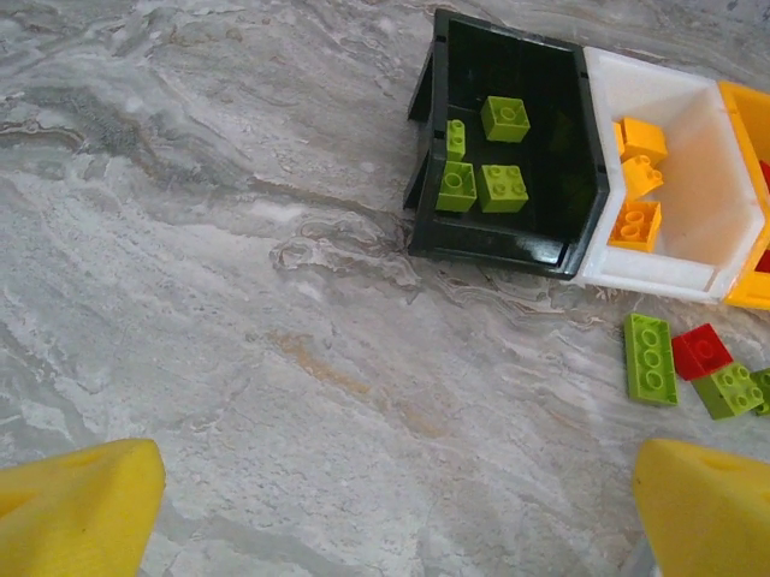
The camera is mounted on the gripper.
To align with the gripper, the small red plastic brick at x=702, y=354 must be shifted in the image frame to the left.
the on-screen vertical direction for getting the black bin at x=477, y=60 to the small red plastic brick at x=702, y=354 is down
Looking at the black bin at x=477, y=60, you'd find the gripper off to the left in this shot.
